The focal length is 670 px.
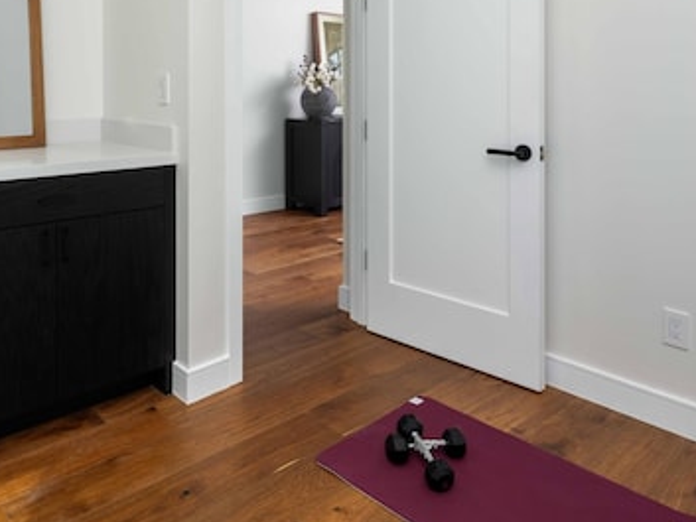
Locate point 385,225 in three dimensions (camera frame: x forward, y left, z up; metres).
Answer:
(3.05, -0.16, 0.16)

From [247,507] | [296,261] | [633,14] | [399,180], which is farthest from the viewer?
[296,261]

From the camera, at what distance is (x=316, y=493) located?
197 cm

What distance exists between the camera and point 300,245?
193 inches

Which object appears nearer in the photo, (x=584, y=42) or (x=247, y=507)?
(x=247, y=507)

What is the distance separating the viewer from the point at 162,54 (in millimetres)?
2353

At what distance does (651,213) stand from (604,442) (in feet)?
2.52

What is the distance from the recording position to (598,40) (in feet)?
7.97

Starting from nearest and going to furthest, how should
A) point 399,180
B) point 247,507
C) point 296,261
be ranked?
point 247,507, point 399,180, point 296,261

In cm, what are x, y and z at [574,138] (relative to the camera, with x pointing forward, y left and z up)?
(255, -81, 45)

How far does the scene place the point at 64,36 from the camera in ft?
8.43

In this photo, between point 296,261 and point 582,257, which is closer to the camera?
point 582,257

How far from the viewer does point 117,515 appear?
1.81m

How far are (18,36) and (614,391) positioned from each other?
2569 mm

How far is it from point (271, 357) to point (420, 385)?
640 millimetres

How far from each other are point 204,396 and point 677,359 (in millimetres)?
1617

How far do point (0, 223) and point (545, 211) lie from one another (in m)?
1.92

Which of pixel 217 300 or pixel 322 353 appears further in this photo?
pixel 322 353

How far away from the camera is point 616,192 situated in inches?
97.6

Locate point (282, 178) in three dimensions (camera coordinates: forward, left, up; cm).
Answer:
(616, 61, 77)

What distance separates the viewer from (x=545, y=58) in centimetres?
254

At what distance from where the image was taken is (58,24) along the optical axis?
2544 mm

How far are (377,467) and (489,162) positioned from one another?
1221 millimetres
